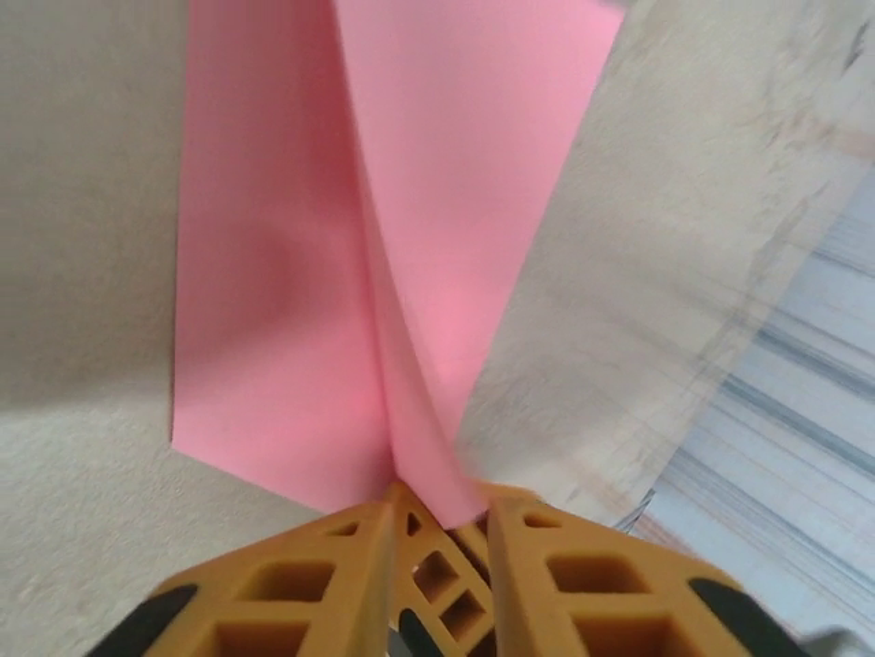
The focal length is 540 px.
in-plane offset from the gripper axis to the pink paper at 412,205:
0.2 in to the left; 1.7 in up
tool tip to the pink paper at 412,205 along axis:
1.8 in
